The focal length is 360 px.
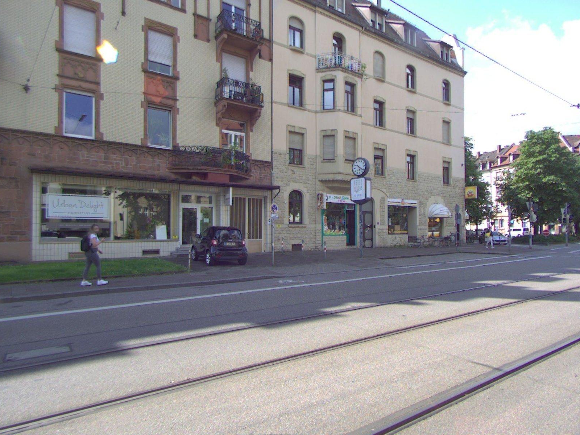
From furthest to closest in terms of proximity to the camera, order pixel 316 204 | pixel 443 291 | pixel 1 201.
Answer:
pixel 316 204
pixel 1 201
pixel 443 291

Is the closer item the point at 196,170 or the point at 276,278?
the point at 276,278

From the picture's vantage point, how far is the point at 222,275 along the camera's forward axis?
37.5 feet

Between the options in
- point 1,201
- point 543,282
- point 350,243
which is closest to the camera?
point 543,282

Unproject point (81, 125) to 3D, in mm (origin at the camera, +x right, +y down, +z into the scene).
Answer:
(-10699, -4552, 17953)

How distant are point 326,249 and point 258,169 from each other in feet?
19.7

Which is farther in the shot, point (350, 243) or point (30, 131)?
point (350, 243)

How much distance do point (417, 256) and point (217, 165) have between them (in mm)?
12154

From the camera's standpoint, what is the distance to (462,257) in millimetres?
20095

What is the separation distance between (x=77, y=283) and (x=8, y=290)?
4.86 ft

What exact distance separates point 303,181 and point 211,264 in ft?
33.6

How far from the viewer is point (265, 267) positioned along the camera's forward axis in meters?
13.7

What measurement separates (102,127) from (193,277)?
907 cm

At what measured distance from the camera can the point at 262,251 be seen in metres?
19.1

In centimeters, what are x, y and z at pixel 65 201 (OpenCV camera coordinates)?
(-941, -64, 1466)

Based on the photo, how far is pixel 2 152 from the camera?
1348 cm

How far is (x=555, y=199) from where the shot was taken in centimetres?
4342

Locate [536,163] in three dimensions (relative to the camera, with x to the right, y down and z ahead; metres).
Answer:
(28.79, -6.03, 42.81)

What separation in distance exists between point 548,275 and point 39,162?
18.9 meters

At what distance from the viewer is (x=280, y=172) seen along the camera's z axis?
2130 cm

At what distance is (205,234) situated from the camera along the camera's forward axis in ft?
46.5

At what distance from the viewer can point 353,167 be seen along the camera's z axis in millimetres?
19300

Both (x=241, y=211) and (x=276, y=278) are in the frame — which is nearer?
(x=276, y=278)
